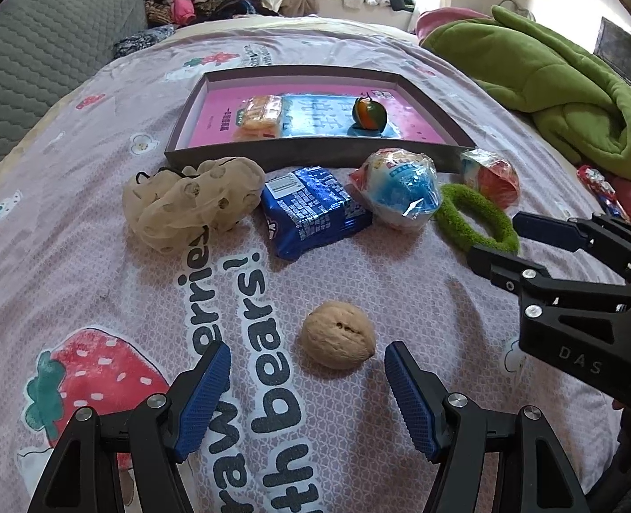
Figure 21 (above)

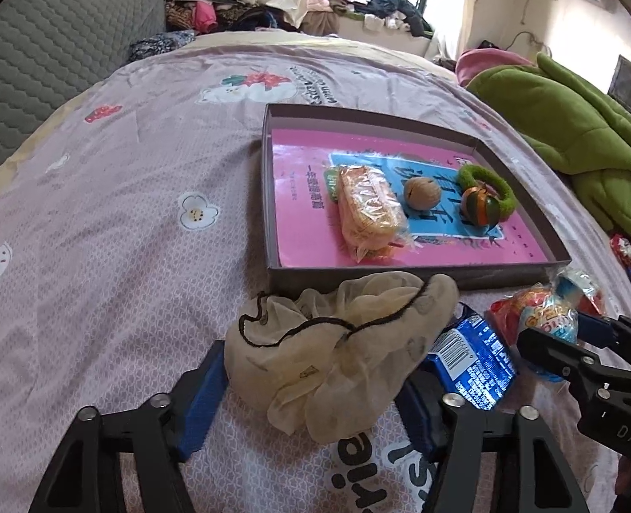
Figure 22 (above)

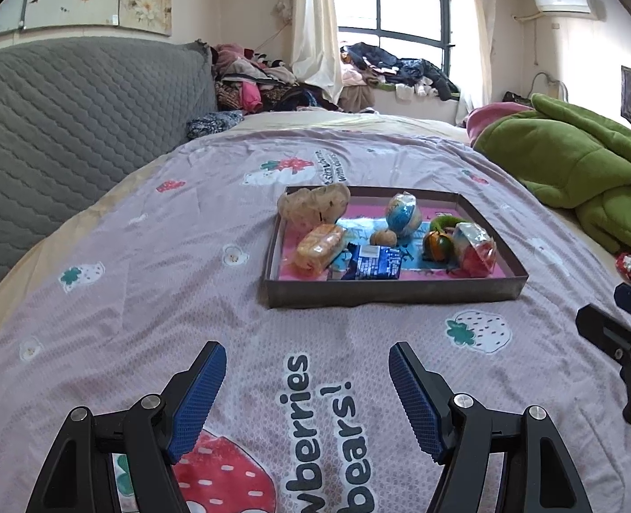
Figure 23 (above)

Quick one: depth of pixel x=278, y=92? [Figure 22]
359mm.
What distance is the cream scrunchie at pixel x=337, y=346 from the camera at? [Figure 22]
Approximately 93mm.
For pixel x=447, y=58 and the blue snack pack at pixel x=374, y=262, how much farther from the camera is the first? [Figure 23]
Close to 2224mm.
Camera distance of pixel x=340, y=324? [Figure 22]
Maybe 97mm.
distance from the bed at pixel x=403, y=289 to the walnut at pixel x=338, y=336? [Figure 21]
~59mm
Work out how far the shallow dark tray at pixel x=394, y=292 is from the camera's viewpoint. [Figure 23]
Looks like 254mm.
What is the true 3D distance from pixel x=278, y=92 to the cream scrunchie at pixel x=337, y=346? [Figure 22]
About 391mm, straight-line.
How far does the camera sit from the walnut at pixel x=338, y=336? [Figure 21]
Around 113mm.
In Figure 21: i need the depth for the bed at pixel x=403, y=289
Looks like 152mm.
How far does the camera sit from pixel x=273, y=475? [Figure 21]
Roughly 91mm.
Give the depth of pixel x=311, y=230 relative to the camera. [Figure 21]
159mm.
